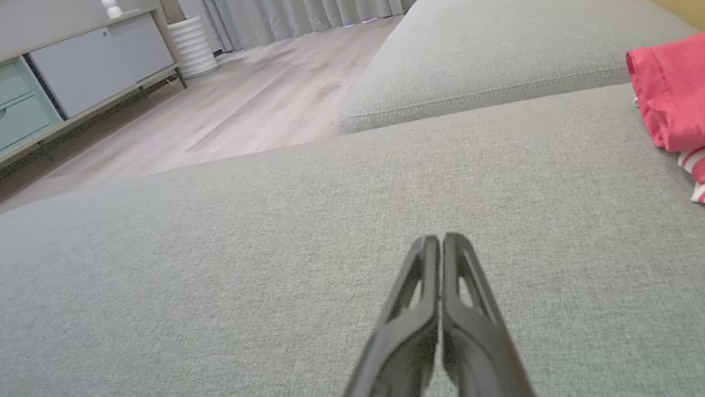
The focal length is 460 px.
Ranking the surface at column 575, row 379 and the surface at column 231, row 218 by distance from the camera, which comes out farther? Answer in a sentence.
In terms of distance to the camera, between the surface at column 575, row 379 and the surface at column 231, row 218 the larger belongs to the surface at column 231, row 218.
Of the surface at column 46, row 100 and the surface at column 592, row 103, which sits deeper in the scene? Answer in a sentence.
Ranking the surface at column 46, row 100 and the surface at column 592, row 103 by depth, the farther comes out as the surface at column 46, row 100.
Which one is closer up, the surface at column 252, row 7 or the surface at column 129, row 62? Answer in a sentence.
Between the surface at column 252, row 7 and the surface at column 129, row 62, the one that comes first in depth is the surface at column 129, row 62.
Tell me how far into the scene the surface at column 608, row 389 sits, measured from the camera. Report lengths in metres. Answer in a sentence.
The depth of the surface at column 608, row 389 is 0.159 m.
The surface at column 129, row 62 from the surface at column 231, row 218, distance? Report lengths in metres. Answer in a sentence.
The vector from the surface at column 129, row 62 to the surface at column 231, row 218 has a length of 2.768 m.
